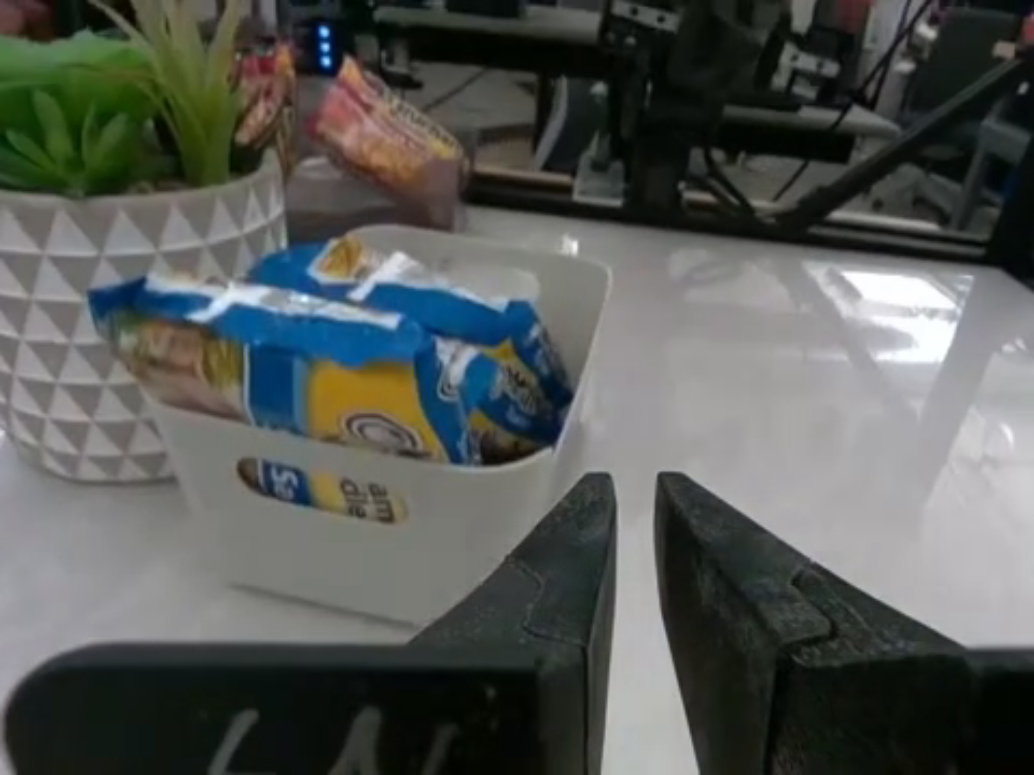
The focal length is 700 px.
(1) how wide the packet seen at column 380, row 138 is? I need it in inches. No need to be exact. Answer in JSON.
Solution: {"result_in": 5}
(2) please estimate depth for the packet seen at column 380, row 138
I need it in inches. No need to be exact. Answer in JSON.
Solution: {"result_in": 21}
